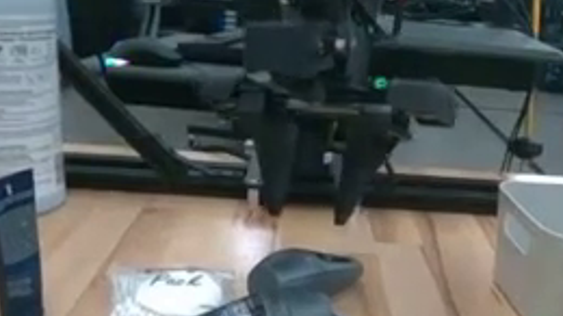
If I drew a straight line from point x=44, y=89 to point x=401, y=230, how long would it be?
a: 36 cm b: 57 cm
a
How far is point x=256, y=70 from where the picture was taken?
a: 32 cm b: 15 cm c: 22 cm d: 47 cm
d
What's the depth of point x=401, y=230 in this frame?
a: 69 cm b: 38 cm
a
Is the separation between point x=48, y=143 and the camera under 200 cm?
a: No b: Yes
b
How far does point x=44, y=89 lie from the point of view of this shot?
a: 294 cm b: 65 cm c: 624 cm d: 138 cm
b
